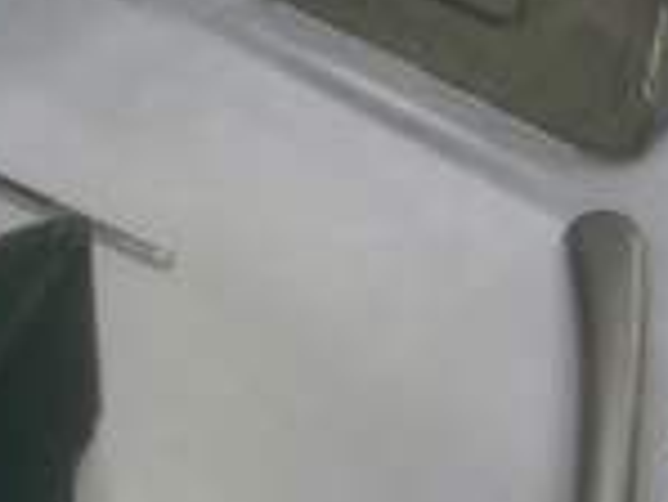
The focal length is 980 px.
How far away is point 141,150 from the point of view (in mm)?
287

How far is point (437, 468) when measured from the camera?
0.682 feet

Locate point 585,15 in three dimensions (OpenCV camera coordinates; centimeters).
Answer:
(6.0, -5.6, 23.3)

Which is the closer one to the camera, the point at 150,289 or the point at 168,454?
the point at 168,454

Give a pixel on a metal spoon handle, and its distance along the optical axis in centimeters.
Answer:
(602,351), 21.9 centimeters

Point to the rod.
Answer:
[38,199]

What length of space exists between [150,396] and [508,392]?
8.2 centimetres

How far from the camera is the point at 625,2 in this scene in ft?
0.73

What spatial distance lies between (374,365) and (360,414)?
0.01 meters

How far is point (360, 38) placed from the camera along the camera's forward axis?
30.7 centimetres

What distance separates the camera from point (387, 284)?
24.2 cm

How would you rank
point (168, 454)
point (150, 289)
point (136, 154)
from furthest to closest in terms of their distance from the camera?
point (136, 154) → point (150, 289) → point (168, 454)

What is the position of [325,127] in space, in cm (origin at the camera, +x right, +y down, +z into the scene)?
(-0.3, -3.6, 28.4)

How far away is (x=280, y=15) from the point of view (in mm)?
325

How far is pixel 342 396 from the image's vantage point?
222mm

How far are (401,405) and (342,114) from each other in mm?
102

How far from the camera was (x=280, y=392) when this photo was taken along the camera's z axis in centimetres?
22.5

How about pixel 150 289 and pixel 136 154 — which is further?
pixel 136 154

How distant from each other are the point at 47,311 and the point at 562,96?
198 millimetres
